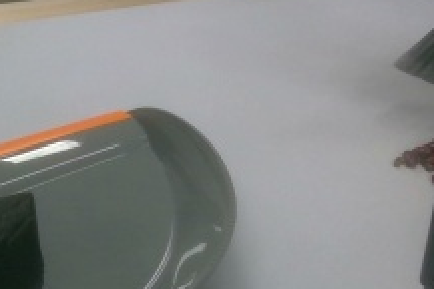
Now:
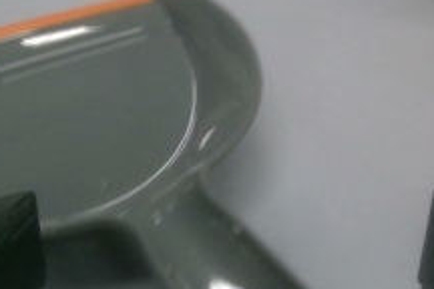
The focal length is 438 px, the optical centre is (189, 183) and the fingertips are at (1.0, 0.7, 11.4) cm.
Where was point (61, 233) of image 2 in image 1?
out of view
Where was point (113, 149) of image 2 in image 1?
[99, 268]
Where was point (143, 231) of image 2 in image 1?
out of view
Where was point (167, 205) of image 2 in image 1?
out of view
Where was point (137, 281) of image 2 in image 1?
out of view
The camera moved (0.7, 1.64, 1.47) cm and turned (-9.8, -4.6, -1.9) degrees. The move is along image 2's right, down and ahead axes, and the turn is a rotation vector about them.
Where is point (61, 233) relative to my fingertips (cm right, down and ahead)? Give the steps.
Same point in image 1: out of view, so can't triangulate
Depth by eye ≈ 15.2 cm
Right of the camera = (x - centre x) * depth / focal length = (61 - 189) * 15.2 / 438 = -4.4 cm
Down from the camera = (y - centre y) * depth / focal length = (233 - 183) * 15.2 / 438 = 1.7 cm
From the fingertips = (right, down, depth) - fingertips = (-4.4, 1.7, 15.2) - (1.0, 0.7, 11.4) = (-5.4, 1.0, 3.8) cm
Between the fingers? no
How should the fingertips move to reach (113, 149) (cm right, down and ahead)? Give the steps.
Same point in image 1: (99, 268)
Lens distortion: small
Corrected for the turn = (99, 268) rotated by (9.8, 4.6, 1.9) degrees = (135, 189)
Disparity in y = 189 - 149 = 40 px
Pixels from centre = 189 - 183 = 6 px
Depth = (focal length * move down - pixels from centre * move ahead) / disparity = (438 * 1.64 - 6 * 1.47) / 40 = (718.32 - 8.82) / 40 = 709.5 / 40 = 17.7 cm
Right of the camera = (x - centre x) * depth / focal length = (113 - 189) * 17.7 / 438 = -3.1 cm
Down from the camera = (y - centre y) * depth / focal length = (149 - 183) * 17.7 / 438 = -1.4 cm
From the fingertips = (right, down, depth) - fingertips = (-3.1, -1.4, 17.7) - (1.0, 0.7, 11.4) = (-4.1, -2.1, 6.3) cm
Between the fingers? no
